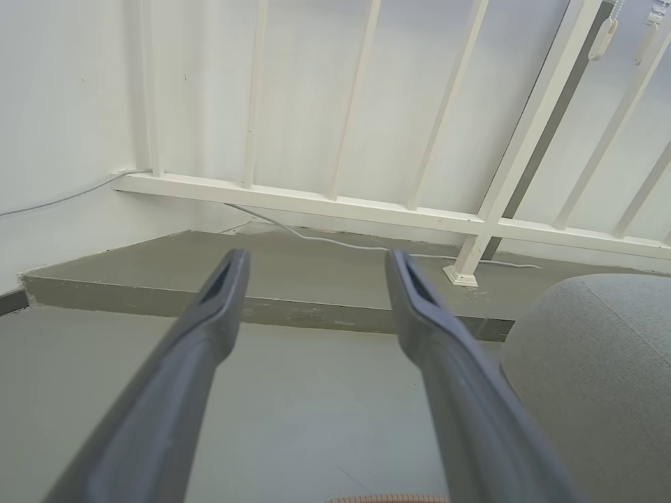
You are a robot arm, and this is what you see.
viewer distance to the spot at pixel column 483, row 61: 78.5 cm
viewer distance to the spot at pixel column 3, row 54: 43.4 cm
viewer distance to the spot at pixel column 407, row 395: 68.7 cm
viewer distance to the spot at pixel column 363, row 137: 85.1 cm
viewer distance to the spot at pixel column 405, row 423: 63.7 cm
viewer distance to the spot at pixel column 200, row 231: 88.7 cm
